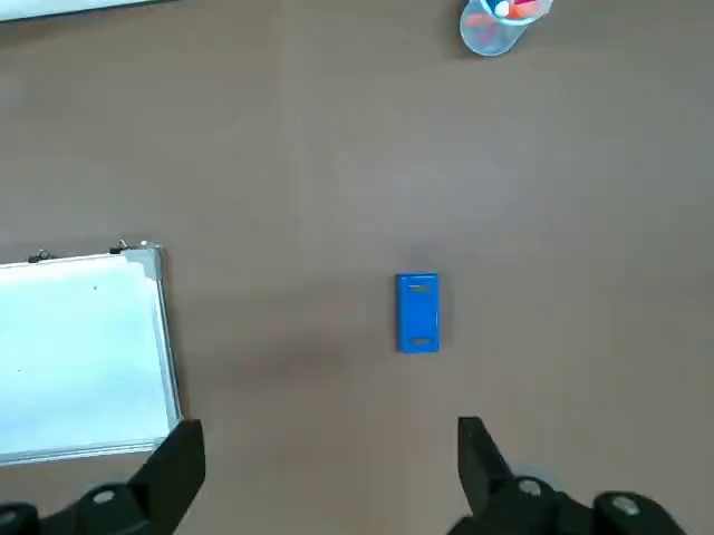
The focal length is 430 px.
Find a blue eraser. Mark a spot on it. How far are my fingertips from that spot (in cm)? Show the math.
Where the fingertips would meet: at (334, 420), depth ≈ 15.6 cm
Blue eraser: at (417, 289), depth ≈ 58.4 cm
Forward = object depth - fingertip depth = 58.4 - 15.6 = 42.8 cm
Right of the fingertips ≈ 8.8 cm
Down from the fingertips ≈ -2.8 cm
Distance = √(forward² + right² + down²) = √(42.8² + 8.8² + (-2.8)²) = 43.8 cm
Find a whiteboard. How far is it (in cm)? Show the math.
Position in the image: (87, 378)
Edge pixels: (68, 258), (92, 454)
Size in pixels = √((92 - 68)² + (454 - 258)²) = 197 px
Actual size ≈ 29.2 cm
Depth = focal length · actual size / size in pixels = 430 · 29.2 / 197 = 63.7 cm
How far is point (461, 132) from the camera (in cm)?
59.1
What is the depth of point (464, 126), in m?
0.591
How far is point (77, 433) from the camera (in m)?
0.635
